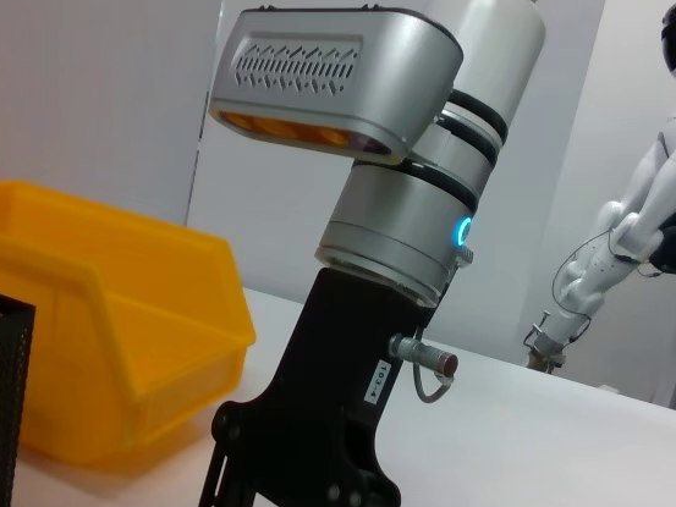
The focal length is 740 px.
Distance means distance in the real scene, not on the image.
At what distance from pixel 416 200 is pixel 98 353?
0.191 meters

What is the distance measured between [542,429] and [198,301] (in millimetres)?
308

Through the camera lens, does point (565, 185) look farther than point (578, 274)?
Yes

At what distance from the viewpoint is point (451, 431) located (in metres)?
0.578

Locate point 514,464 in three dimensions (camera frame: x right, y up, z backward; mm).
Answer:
(126, -152, -544)

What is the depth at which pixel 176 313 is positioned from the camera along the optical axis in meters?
0.513

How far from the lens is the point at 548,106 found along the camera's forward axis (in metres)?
0.790

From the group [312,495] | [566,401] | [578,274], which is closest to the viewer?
[312,495]

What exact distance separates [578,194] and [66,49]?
2.137 metres

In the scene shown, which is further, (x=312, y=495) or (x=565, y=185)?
(x=565, y=185)

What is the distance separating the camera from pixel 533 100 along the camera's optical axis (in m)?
0.792

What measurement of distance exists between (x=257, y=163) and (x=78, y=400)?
19.40 inches

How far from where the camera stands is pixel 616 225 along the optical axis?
204.5 centimetres

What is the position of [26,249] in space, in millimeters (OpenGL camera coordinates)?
(-164, 2, -389)

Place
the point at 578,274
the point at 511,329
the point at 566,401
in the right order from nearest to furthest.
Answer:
1. the point at 566,401
2. the point at 511,329
3. the point at 578,274

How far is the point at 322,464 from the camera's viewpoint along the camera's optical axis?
285 millimetres

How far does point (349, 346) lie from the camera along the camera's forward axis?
11.73 inches

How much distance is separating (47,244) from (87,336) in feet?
0.600

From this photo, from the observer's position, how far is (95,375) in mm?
388

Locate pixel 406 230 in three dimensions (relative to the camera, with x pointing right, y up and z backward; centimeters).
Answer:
(2.7, 0.9, -29.9)

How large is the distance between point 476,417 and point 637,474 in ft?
0.407

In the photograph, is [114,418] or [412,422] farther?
[412,422]

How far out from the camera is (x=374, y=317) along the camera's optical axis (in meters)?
0.299
